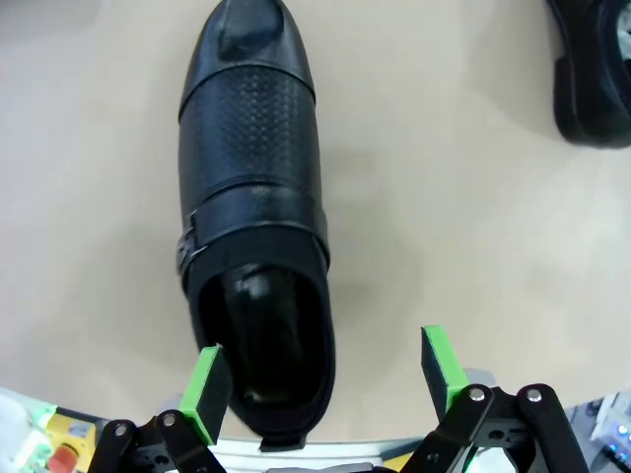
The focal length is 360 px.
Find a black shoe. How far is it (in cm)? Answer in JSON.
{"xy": [252, 250], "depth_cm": 15.5}
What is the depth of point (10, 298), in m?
0.22
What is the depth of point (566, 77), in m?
0.23
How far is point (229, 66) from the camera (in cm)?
18.0
